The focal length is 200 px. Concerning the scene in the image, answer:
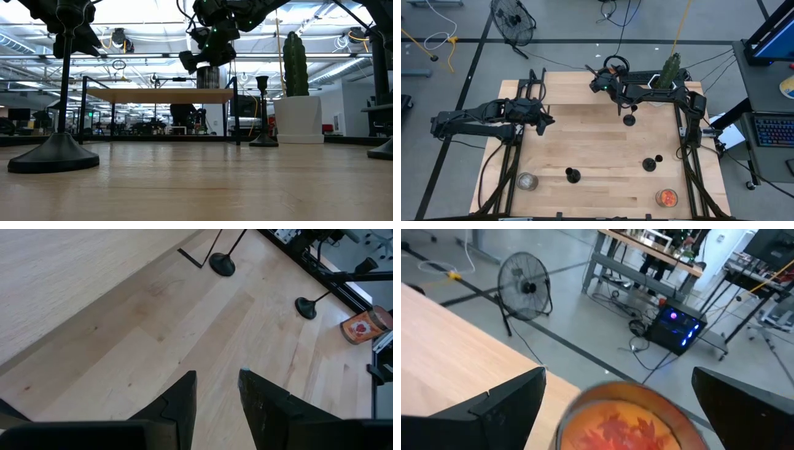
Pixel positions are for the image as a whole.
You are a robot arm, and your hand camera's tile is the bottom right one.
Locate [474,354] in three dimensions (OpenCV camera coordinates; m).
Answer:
(-0.124, 0.013, 0.196)

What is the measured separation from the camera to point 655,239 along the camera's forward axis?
2.351 m

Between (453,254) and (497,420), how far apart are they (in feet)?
9.877

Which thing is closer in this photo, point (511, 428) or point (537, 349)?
point (511, 428)

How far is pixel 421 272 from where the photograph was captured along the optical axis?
188.4 centimetres

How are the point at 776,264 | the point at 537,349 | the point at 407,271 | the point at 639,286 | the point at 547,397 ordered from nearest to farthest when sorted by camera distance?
1. the point at 547,397
2. the point at 537,349
3. the point at 407,271
4. the point at 776,264
5. the point at 639,286

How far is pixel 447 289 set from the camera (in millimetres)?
1829

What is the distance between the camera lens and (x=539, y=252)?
3.329m

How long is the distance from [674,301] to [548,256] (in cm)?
225.7

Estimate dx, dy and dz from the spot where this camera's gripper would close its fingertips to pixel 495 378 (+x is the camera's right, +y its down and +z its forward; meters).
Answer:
(-0.106, 0.017, 0.075)

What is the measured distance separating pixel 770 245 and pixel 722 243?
7.416 ft

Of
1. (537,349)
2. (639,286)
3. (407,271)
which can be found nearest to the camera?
(537,349)

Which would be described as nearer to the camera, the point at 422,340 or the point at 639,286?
the point at 422,340

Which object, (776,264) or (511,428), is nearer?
(511,428)

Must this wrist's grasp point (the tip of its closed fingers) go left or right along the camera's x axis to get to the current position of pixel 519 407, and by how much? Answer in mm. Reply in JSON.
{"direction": "left", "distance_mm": 42}

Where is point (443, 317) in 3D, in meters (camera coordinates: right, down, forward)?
(-0.173, -0.026, 0.219)

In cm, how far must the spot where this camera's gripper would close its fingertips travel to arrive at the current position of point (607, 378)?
156.5

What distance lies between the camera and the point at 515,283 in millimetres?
1595

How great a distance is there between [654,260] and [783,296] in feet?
4.495

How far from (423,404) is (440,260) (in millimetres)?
2729

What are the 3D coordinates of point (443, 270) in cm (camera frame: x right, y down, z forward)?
(-161.5, -73.6, 204.1)

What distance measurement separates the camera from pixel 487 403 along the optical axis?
0.065 m

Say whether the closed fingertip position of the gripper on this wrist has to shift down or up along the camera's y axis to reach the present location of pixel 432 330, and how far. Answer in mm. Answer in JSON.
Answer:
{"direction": "up", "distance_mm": 29}

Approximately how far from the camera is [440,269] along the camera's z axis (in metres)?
2.034

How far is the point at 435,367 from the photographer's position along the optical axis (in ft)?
0.567

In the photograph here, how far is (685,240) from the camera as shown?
2177 mm

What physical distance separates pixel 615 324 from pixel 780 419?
2.313 metres
